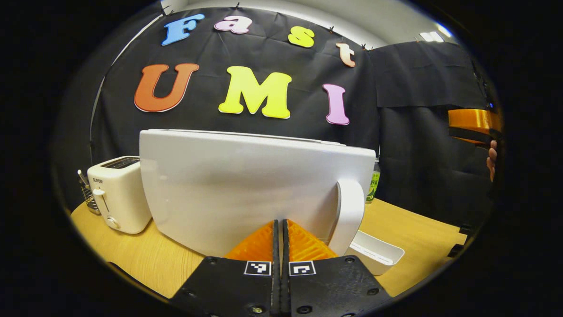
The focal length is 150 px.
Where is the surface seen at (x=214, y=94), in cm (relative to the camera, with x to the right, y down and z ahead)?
(-29.1, -31.3, 55.3)

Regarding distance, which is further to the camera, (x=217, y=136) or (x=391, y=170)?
(x=391, y=170)

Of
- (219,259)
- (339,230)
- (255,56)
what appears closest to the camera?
(219,259)

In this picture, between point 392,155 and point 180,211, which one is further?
point 392,155

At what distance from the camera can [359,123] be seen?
2.762 ft

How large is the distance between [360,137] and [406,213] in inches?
23.57

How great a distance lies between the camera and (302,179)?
146 millimetres

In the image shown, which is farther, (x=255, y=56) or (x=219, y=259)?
(x=255, y=56)

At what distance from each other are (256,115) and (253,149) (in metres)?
0.539

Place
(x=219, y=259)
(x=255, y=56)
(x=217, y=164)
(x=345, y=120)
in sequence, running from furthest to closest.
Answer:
(x=345, y=120) → (x=255, y=56) → (x=217, y=164) → (x=219, y=259)

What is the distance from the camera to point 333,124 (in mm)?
758

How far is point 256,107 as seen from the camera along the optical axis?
631 mm

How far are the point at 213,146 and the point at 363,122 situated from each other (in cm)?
96.1

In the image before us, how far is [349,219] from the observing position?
0.121m

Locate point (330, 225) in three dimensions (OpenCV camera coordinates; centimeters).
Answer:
(5.5, 8.6, 15.0)

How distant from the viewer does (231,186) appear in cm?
14.8

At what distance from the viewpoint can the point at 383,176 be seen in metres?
0.879

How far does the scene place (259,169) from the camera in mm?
145

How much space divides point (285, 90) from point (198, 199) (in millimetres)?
682

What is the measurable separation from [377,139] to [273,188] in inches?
40.64

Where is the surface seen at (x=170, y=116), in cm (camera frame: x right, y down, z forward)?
(-46.0, -19.3, 48.2)

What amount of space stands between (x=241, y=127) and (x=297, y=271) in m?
0.622

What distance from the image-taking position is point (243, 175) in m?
0.146
